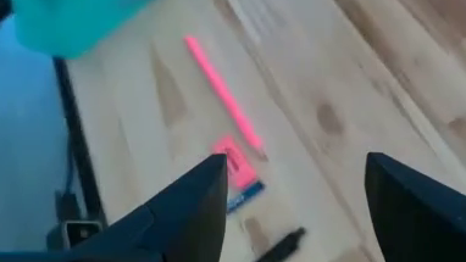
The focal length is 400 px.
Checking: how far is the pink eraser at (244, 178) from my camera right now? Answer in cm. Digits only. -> 35.3
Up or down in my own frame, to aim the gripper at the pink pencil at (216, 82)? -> down
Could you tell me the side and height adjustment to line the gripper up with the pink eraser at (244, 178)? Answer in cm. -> left: 2.7 / down: 13.3
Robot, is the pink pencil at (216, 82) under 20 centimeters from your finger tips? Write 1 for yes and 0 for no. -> 0
